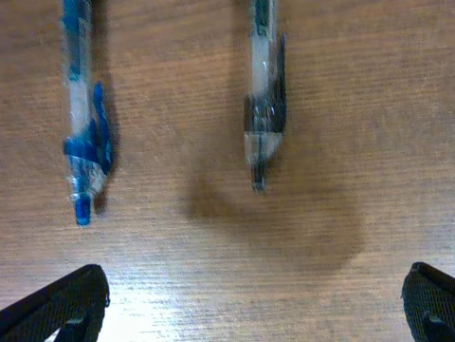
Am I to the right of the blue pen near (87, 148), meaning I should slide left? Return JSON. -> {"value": true}
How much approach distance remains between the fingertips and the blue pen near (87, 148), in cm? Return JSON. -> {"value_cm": 3.7}
